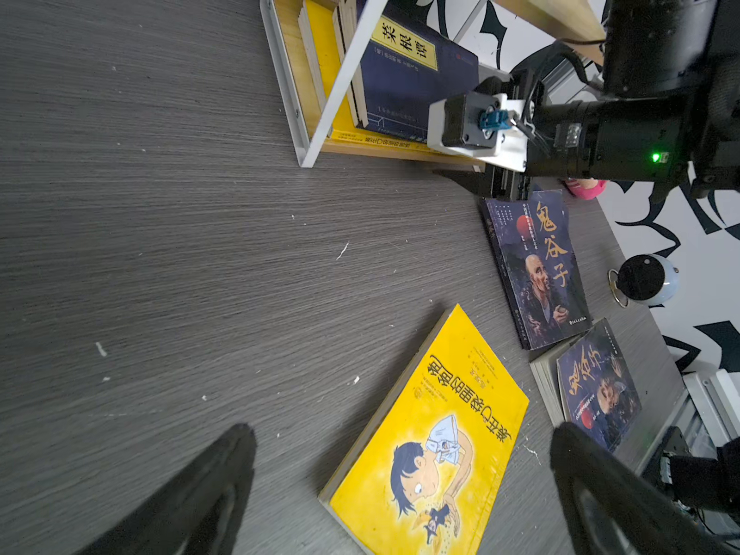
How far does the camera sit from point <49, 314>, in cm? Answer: Estimated at 21.3 cm.
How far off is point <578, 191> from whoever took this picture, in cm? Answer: About 58.3 cm from the camera.
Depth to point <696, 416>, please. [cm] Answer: 56.0 cm.
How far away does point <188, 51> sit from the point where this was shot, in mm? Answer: It's about 308 mm away.
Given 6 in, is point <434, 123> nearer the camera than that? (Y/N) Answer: N.
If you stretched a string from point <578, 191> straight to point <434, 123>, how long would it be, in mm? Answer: Somewhere around 520 mm.
